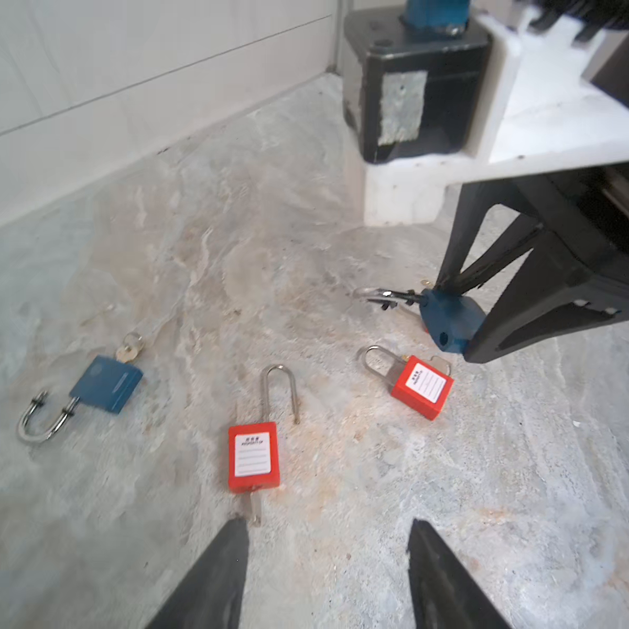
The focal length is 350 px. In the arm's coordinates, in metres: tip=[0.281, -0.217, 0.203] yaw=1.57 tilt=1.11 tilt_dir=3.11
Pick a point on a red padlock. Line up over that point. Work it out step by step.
Red padlock: pixel (423, 385)
Spot straight below the gripper: (305, 585)
Gap right in the image ≈ 0.104 m
Gap up in the image ≈ 0.141 m
Image right, in the arm's axes = (cos(yaw), sin(yaw)) = (cos(1.57), sin(1.57)) = (0.001, 1.000)
Image up, in the arm's axes = (-sin(yaw), cos(yaw)) = (-1.000, 0.001)
Move = gap right · image right + gap up · image up = 0.104 · (0.001, 1.000) + 0.141 · (-1.000, 0.001) = (-0.141, 0.104) m
Goal = tip + move = (0.281, -0.217) + (-0.141, 0.104) = (0.140, -0.113) m
Length of the move = √((-0.141)² + 0.104²) = 0.175 m
Lined up before moving (within 0.02 m)? 0.175 ≥ 0.02, so no
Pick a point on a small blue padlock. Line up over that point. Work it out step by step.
Small blue padlock: pixel (109, 381)
Spot straight below the gripper: (305, 585)
Gap right in the image ≈ -0.175 m
Gap up in the image ≈ 0.139 m
Image right, in the arm's axes = (cos(yaw), sin(yaw)) = (cos(1.57), sin(1.57)) = (0.001, 1.000)
Image up, in the arm's axes = (-sin(yaw), cos(yaw)) = (-1.000, 0.001)
Move = gap right · image right + gap up · image up = -0.175 · (0.001, 1.000) + 0.139 · (-1.000, 0.001) = (-0.139, -0.175) m
Goal = tip + move = (0.281, -0.217) + (-0.139, -0.175) = (0.142, -0.392) m
Length of the move = √((-0.139)² + (-0.175)²) = 0.223 m
Lined up before moving (within 0.02 m)? 0.223 ≥ 0.02, so no
